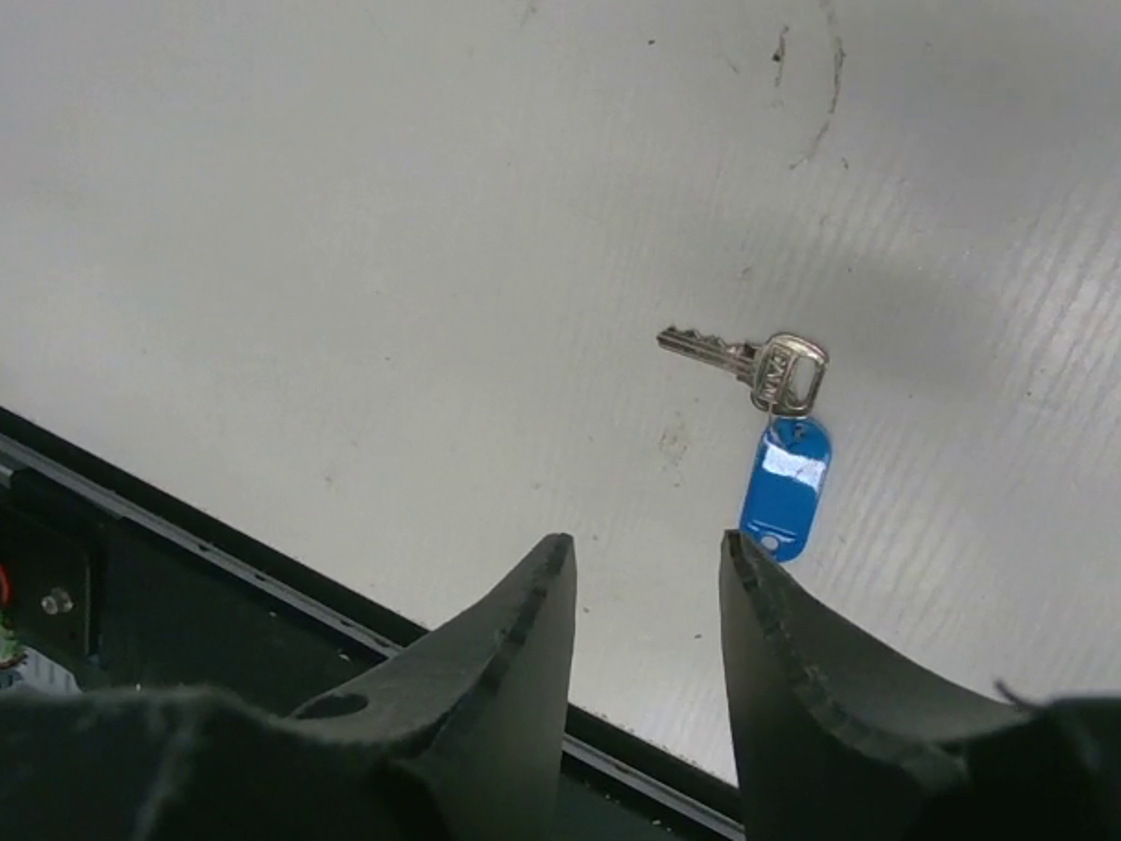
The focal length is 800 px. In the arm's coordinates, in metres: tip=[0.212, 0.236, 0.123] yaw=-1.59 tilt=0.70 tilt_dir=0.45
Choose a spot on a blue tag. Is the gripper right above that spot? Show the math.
Blue tag: at (797, 447)
Where the gripper would land: (775, 422)
Offset right in the picture ≈ 0.007 m
Offset up in the picture ≈ -0.008 m
Picture right, in the arm's axes = (cos(yaw), sin(yaw)) = (cos(-1.59), sin(-1.59)) = (-0.019, -1.000)
Picture up, in the arm's axes = (-sin(yaw), cos(yaw)) = (1.000, -0.019)
Move = offset right × picture right + offset up × picture up = 0.007 × (-0.019, -1.000) + (-0.008) × (1.000, -0.019) = (-0.008, -0.007) m
New position = tip + move = (0.212, 0.236) + (-0.008, -0.007) = (0.204, 0.229) m
Distance to move = √((-0.008)² + (-0.007)²) = 0.011 m
Lined up (within 0.02 m)? 0.011 < 0.02, so yes
